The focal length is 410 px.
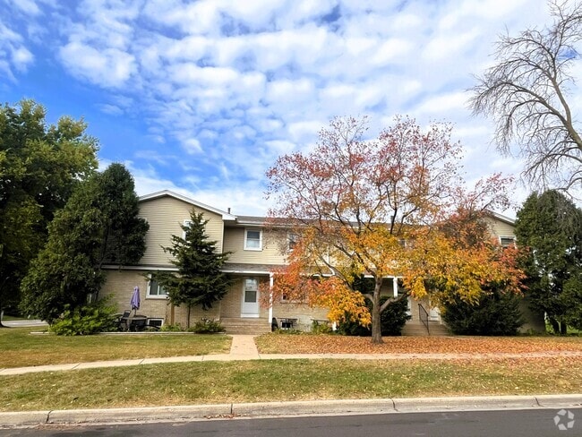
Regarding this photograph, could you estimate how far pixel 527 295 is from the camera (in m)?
22.2

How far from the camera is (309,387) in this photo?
8.01 meters

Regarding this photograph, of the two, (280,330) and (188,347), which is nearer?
(188,347)

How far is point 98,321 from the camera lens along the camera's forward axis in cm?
1773

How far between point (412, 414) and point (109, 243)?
18.3 metres

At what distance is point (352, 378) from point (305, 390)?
4.36ft

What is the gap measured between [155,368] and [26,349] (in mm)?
5726

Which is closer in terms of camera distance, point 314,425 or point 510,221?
point 314,425

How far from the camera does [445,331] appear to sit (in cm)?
2188

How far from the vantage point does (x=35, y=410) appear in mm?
6648

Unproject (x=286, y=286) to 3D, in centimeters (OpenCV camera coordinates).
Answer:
(-18, 249, 1527)

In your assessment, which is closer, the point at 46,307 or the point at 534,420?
the point at 534,420

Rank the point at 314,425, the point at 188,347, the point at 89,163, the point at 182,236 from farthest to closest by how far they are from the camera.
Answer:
1. the point at 89,163
2. the point at 182,236
3. the point at 188,347
4. the point at 314,425

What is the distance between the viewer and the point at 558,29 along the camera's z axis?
1673cm

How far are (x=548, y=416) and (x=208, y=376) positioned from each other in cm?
624

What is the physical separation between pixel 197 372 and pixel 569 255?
20570 mm

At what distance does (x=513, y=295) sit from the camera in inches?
841

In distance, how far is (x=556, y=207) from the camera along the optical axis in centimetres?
1923

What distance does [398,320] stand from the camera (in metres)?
19.7

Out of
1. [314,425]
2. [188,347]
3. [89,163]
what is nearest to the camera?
[314,425]

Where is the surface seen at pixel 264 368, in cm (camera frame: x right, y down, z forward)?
(-61, 344, 949)

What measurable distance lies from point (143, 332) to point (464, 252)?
1367 centimetres

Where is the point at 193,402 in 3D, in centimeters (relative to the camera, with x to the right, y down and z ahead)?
(-167, 317, 713)
